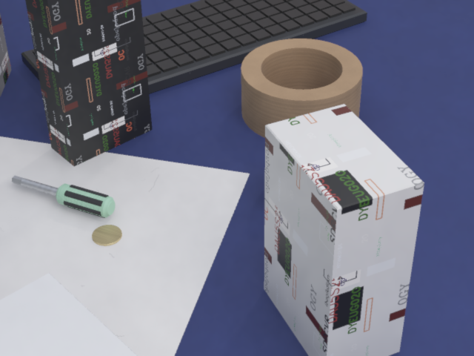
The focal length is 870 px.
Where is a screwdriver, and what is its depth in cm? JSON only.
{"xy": [74, 196], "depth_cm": 71.6}
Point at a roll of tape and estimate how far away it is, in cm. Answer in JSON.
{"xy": [299, 73], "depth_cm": 86.2}
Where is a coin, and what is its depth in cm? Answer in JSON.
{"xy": [107, 235], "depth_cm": 70.0}
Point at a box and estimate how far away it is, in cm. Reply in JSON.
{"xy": [338, 233], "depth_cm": 50.6}
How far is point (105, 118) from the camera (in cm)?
77.4
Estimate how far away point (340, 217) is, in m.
0.499
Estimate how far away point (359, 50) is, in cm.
93.6
